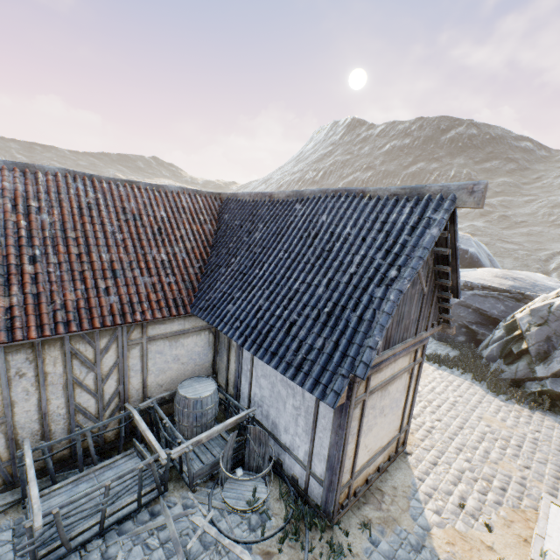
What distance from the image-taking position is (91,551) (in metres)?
4.38

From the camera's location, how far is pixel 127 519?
4875 mm

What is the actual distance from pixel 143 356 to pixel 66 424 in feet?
5.90

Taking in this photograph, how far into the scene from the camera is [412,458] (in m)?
6.75

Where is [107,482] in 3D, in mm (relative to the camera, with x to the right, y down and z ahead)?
(-2712, 3179, 4395)

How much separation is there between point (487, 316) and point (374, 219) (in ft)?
40.8

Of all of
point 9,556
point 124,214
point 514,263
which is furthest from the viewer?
point 514,263

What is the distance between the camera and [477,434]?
25.5ft

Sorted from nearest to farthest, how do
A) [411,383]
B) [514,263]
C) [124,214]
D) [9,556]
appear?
[9,556] → [411,383] → [124,214] → [514,263]

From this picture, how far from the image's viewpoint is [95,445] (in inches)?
238

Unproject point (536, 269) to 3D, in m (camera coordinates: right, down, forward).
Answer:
(30.44, -1.19, 33.19)

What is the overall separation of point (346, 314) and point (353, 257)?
1.16 metres

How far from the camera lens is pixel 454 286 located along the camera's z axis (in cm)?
602

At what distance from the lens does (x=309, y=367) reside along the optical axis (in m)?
4.14

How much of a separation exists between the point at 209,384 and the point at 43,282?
4067mm

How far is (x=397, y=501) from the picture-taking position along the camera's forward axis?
18.5 feet

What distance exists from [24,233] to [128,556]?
240 inches

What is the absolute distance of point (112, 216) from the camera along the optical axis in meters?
6.96

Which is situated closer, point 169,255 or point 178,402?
point 178,402

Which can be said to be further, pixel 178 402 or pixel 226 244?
pixel 226 244

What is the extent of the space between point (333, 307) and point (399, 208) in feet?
7.18

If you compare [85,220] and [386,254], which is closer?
[386,254]

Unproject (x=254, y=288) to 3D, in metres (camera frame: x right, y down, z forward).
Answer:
(-0.55, 0.18, 6.01)
